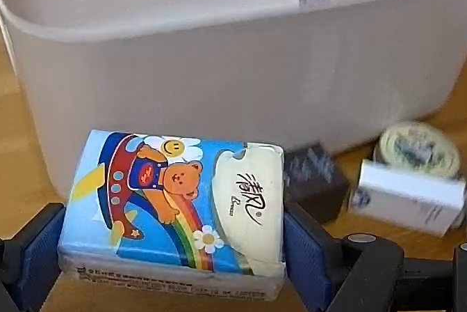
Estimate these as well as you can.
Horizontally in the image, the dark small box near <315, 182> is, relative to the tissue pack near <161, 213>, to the right.
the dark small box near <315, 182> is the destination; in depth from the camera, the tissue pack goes farther
